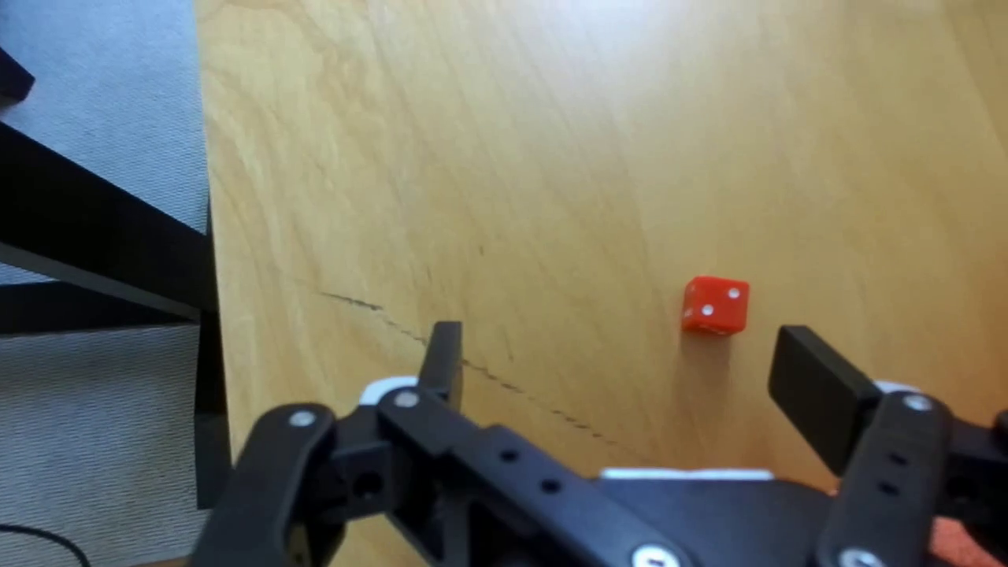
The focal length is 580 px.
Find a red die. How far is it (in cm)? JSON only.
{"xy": [716, 306], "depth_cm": 17.0}
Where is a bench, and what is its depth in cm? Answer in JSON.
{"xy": [505, 197], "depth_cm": 19.6}
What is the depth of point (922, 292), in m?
0.183
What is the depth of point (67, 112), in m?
1.080
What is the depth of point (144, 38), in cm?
110.5
